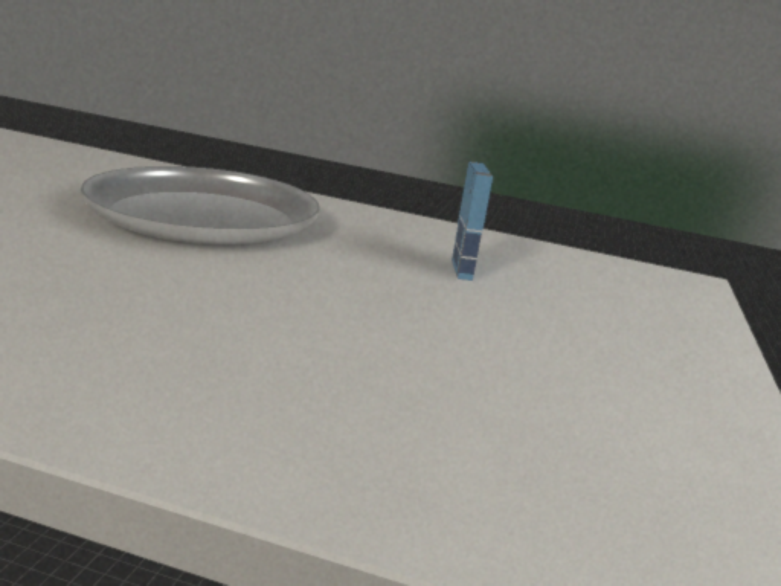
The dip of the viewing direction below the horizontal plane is 20°.
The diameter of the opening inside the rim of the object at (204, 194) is 19.0 centimetres.
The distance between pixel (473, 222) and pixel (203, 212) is 23.7 centimetres.
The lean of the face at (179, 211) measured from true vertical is 90°.
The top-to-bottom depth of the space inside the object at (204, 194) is 1.9 centimetres.
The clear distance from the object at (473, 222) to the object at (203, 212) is 11.7 centimetres.
